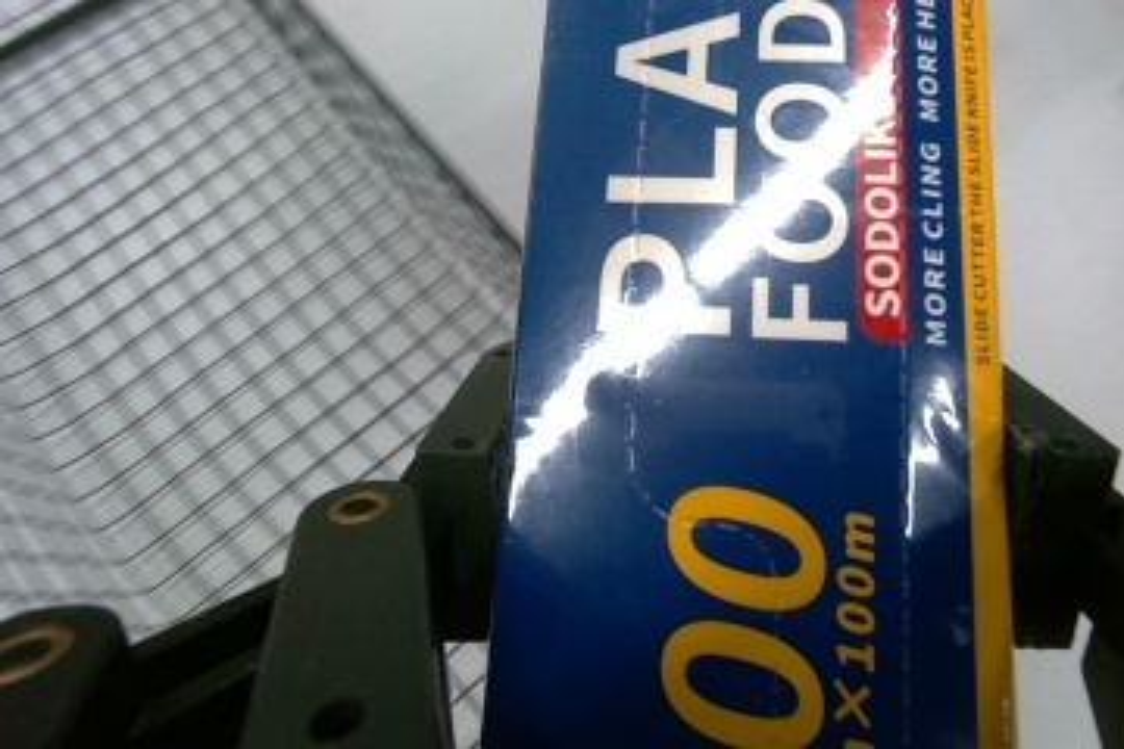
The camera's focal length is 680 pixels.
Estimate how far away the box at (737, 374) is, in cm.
7.6
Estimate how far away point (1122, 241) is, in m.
0.268
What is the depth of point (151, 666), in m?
0.062
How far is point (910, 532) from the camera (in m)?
0.071
